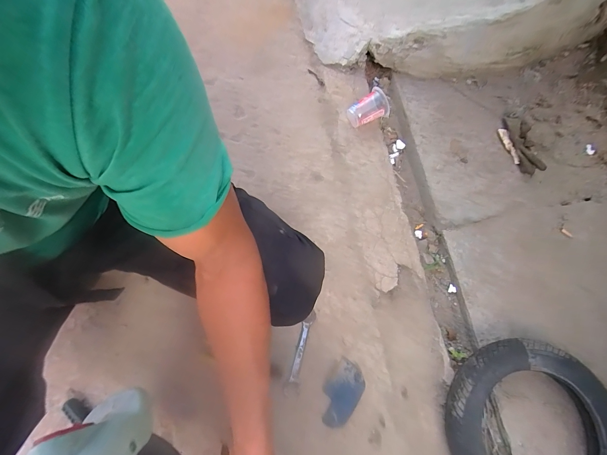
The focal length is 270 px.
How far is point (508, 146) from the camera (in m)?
0.780
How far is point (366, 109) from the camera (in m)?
0.754
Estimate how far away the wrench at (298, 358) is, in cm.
64.3
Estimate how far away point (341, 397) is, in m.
0.632
